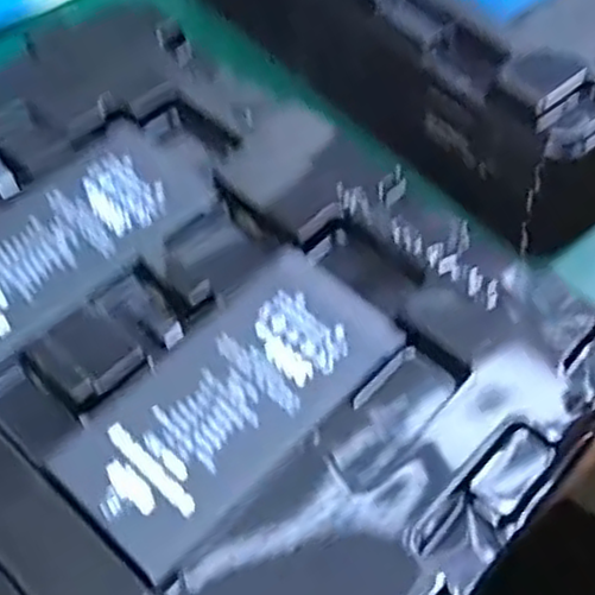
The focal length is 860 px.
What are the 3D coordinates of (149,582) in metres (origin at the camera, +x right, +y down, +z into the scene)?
(-0.033, 0.064, 0.201)

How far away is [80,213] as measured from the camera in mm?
261

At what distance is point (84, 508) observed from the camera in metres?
0.210

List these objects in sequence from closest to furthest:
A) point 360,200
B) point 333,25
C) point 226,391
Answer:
point 226,391 < point 360,200 < point 333,25

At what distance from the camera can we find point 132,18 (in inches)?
11.44

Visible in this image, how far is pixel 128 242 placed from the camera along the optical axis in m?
0.255

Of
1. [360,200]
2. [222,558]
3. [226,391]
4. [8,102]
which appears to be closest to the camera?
[222,558]

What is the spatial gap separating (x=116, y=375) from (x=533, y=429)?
0.107 meters

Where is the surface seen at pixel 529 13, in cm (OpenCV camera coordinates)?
(7.7, -9.4, 27.5)

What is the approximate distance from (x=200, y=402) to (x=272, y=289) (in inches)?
1.51

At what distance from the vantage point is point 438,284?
0.777 ft

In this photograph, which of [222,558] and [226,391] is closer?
[222,558]

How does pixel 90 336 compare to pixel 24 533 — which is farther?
pixel 90 336

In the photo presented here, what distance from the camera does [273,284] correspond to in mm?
242

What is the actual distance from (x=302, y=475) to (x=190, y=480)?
1.06 inches

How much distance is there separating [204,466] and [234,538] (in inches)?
0.78

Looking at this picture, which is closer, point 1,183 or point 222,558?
point 222,558

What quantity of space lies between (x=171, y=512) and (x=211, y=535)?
0.012 metres

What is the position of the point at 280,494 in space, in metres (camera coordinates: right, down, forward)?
(-0.004, 0.047, 0.210)

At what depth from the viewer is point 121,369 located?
230 mm

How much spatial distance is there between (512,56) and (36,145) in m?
0.151

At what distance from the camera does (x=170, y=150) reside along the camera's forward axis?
0.270m

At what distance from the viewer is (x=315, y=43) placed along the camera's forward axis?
1.079 feet
